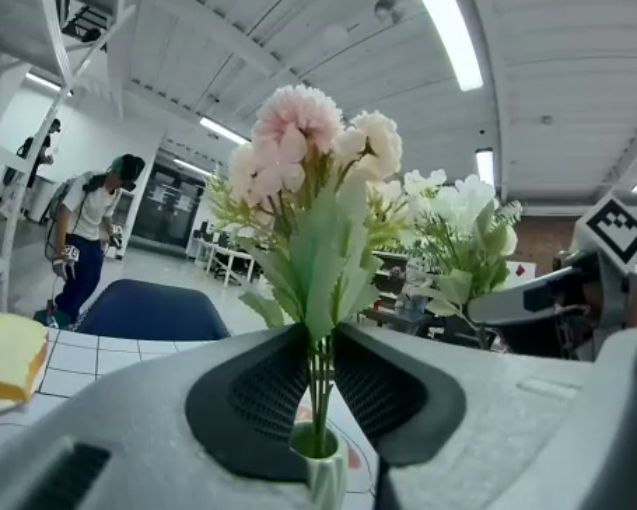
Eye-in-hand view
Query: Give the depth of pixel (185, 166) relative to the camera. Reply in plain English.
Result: I'd estimate 4.07 m.
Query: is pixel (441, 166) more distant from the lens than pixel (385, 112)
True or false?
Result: True.
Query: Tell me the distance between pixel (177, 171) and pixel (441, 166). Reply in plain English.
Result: Close to 5.48 m.
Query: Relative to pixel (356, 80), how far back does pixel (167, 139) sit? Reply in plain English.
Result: I'd say 1.92 m.
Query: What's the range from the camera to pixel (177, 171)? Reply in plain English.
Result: Around 4.11 m.
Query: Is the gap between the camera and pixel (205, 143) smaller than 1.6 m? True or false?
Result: False.
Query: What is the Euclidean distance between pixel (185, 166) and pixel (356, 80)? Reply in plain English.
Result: approx 4.17 m
